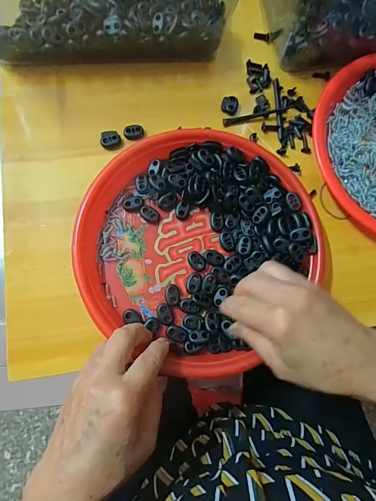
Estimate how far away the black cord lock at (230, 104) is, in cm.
36.5
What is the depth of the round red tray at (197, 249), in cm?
32.1
